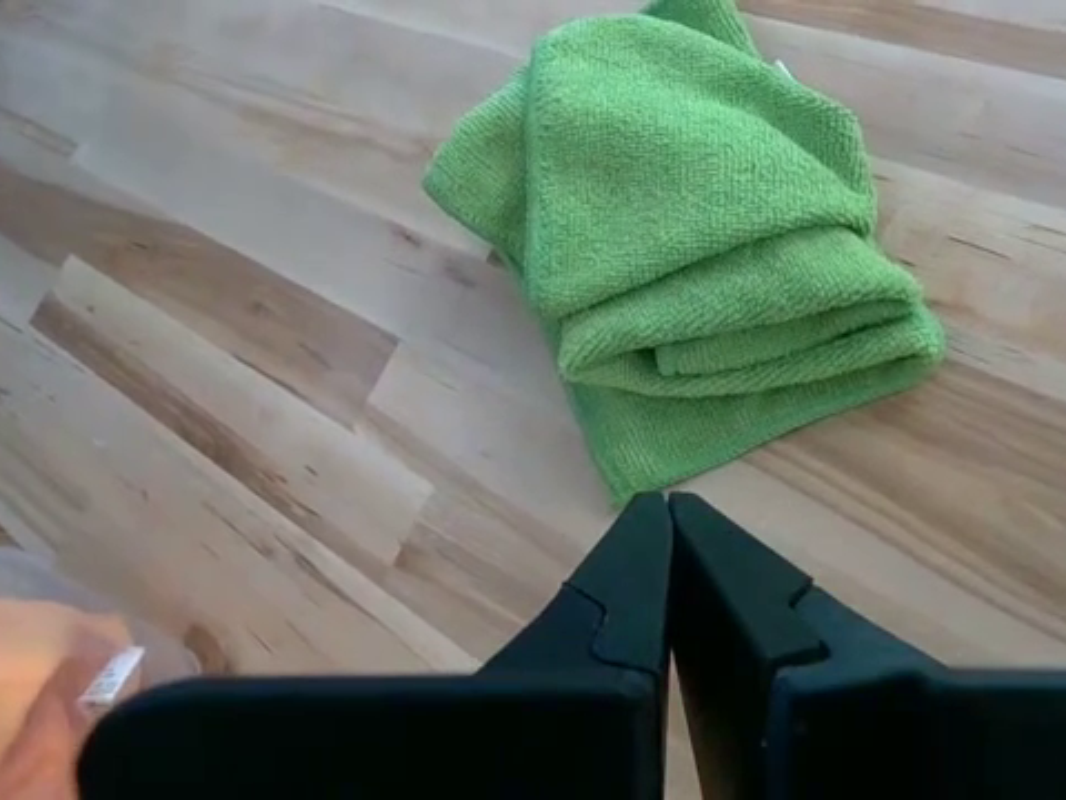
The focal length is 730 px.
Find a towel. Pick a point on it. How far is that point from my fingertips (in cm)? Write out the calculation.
Where the fingertips would meet: at (678, 525), depth ≈ 10.9 cm
Towel: at (705, 245), depth ≈ 21.6 cm
Ahead = object depth - fingertip depth = 21.6 - 10.9 = 10.7 cm
Right of the fingertips ≈ 1.9 cm
Down from the fingertips ≈ -6.5 cm
Distance = sqrt(ahead^2 + right^2 + down^2) = sqrt(10.7^2 + 1.9^2 + (-6.5)^2) = 12.7 cm
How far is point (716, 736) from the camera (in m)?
0.078
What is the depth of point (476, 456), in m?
0.277
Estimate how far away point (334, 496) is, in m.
0.295
